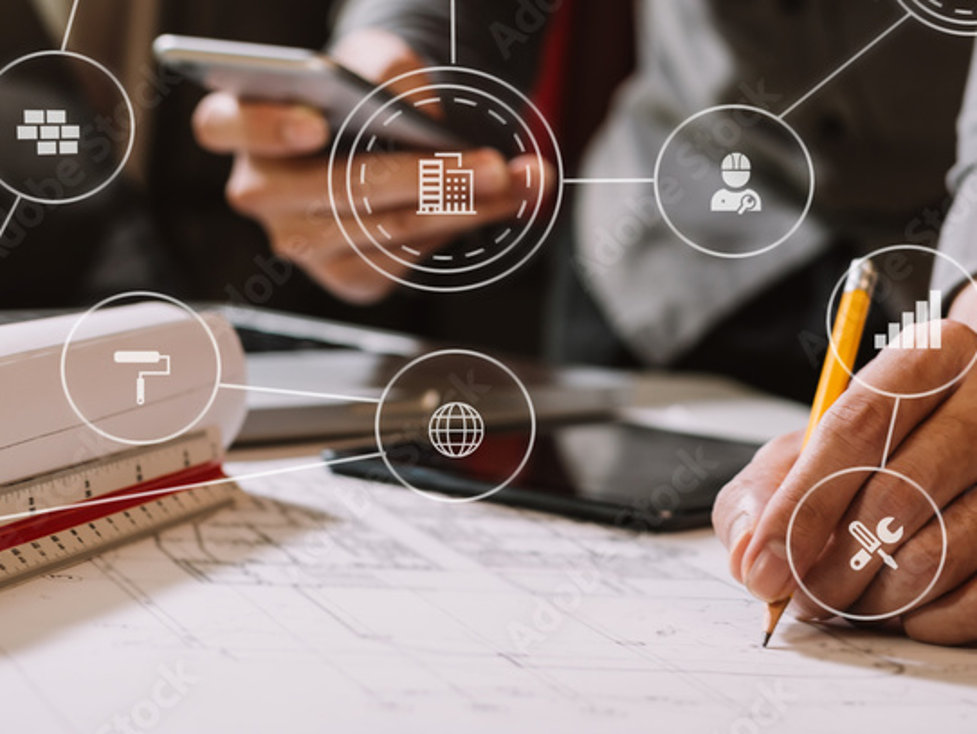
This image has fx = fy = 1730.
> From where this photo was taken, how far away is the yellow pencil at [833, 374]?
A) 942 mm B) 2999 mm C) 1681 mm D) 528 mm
D) 528 mm
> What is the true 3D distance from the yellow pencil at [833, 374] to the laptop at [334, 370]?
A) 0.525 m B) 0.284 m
B) 0.284 m
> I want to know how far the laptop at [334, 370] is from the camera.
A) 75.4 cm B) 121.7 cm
A) 75.4 cm
